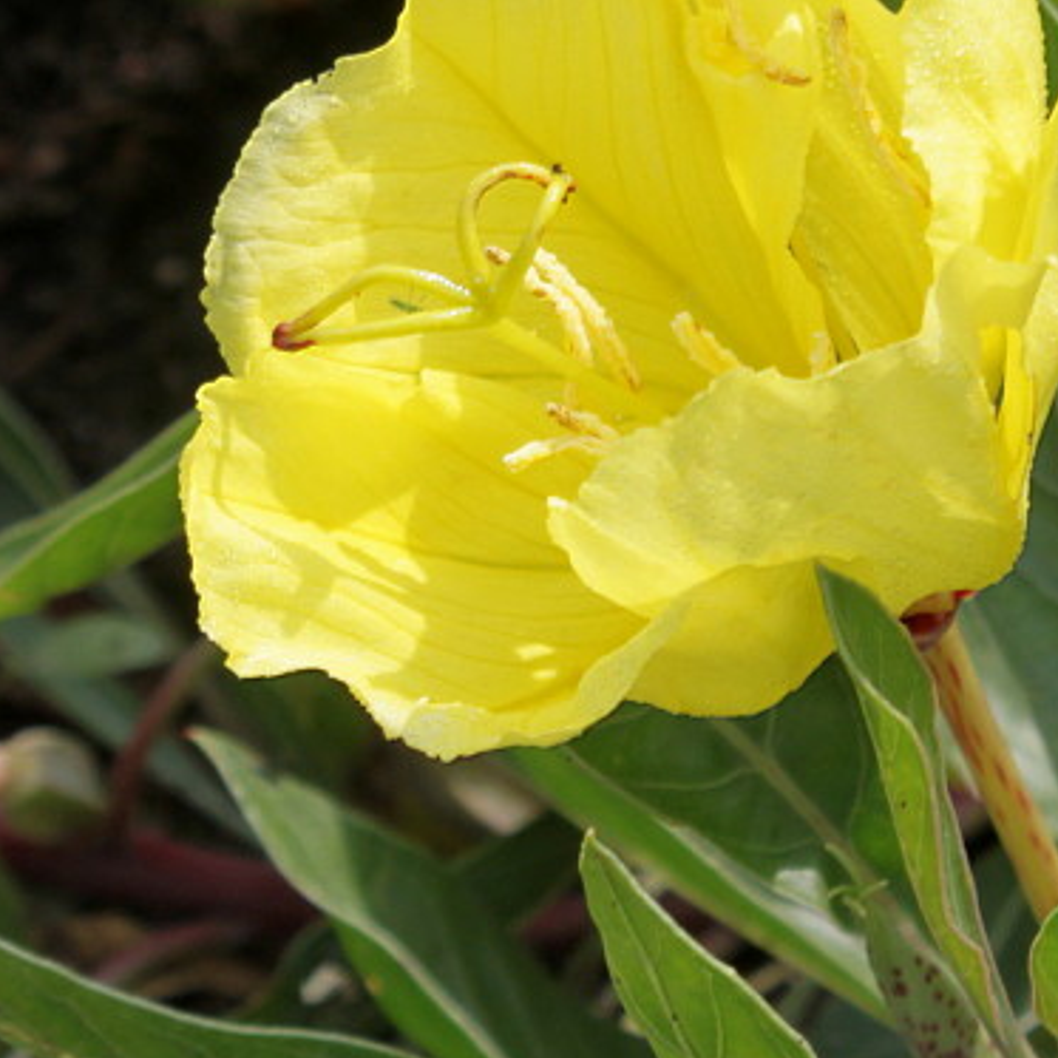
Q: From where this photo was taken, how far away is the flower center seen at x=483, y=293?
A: Around 11.1 inches
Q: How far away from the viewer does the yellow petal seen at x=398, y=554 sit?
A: Around 11.3 inches
